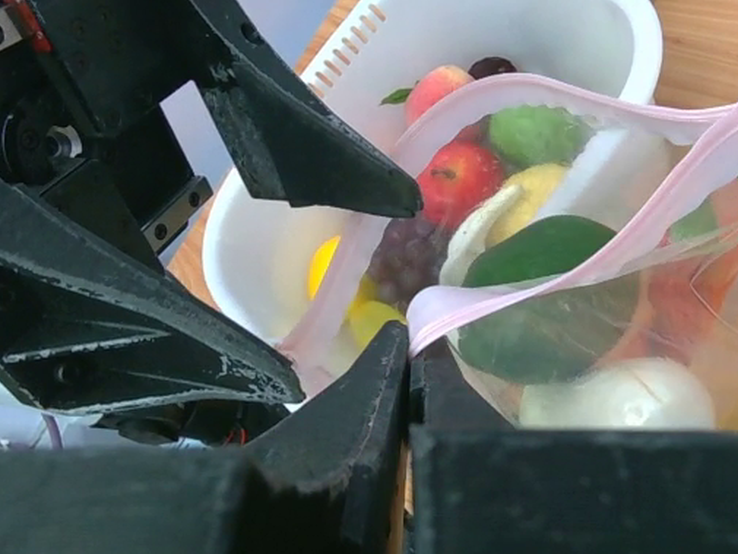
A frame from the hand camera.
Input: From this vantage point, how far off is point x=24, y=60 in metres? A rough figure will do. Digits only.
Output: 0.19
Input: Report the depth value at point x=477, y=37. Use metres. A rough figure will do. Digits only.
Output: 0.54
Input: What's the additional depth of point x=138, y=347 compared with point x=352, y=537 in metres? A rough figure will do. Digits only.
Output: 0.12
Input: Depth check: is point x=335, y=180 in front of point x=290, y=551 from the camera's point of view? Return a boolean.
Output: false
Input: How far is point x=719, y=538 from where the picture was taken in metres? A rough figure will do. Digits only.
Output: 0.03
